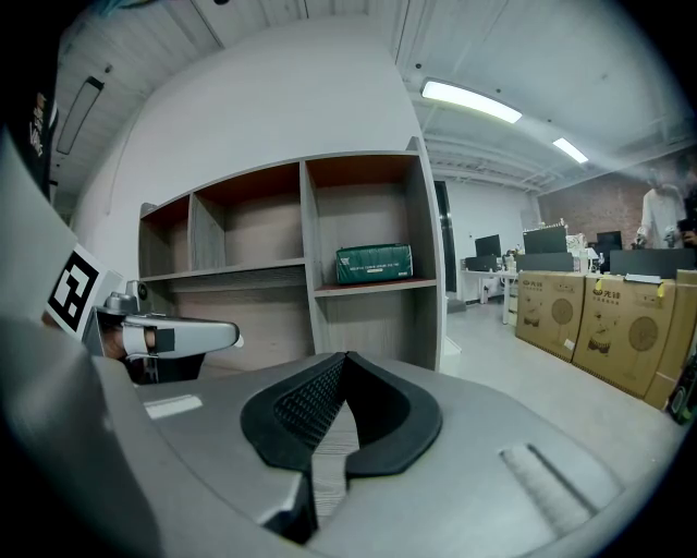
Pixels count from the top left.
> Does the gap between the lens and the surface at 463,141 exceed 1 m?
yes
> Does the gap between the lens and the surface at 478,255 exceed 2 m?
yes
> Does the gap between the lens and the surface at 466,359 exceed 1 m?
yes
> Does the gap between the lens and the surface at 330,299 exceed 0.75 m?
no
